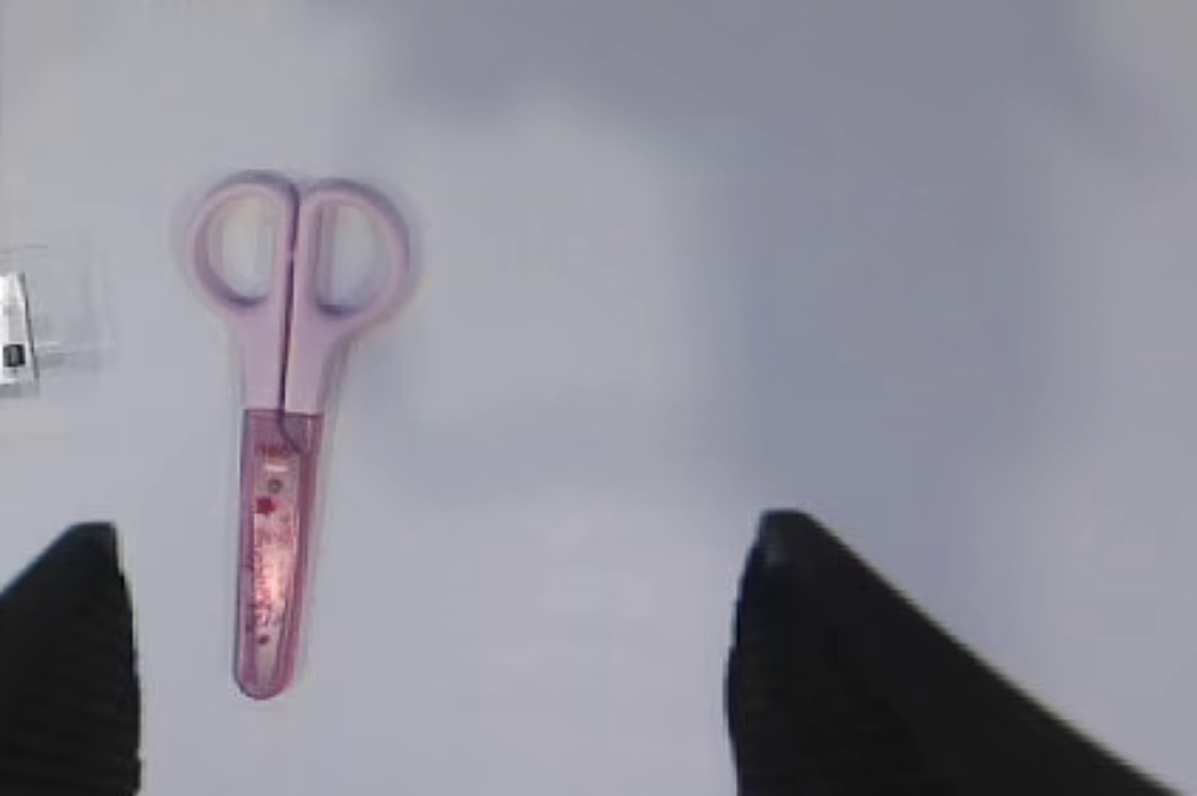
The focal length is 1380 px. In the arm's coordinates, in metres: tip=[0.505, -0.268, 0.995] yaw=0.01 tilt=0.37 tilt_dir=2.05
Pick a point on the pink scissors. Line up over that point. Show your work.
Pink scissors: pixel (286, 433)
Where the gripper would land: (558, 286)
Error right in the image ≈ -0.063 m
Error up in the image ≈ -0.035 m
Image right, in the arm's axes = (cos(yaw), sin(yaw)) = (cos(0.01), sin(0.01)) = (1.000, 0.010)
Image up, in the arm's axes = (-sin(yaw), cos(yaw)) = (-0.010, 1.000)
Move = error right · image right + error up · image up = -0.063 · (1.000, 0.010) + (-0.035) · (-0.010, 1.000) = (-0.063, -0.036) m
Goal = tip + move = (0.505, -0.268) + (-0.063, -0.036) = (0.442, -0.304) m
Length of the move = √((-0.063)² + (-0.036)²) = 0.073 m
Already lined up (within 0.02 m)? 0.073 ≥ 0.02, so no
